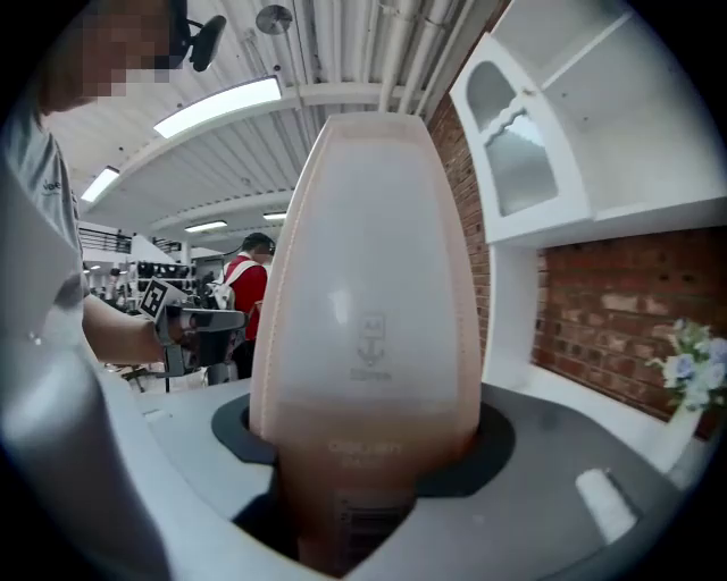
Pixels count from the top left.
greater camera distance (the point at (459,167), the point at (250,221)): point at (250,221)
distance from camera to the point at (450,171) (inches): 40
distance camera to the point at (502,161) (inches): 12
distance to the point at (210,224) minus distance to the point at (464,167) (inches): 77
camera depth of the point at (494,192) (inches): 14
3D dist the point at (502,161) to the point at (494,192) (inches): 3
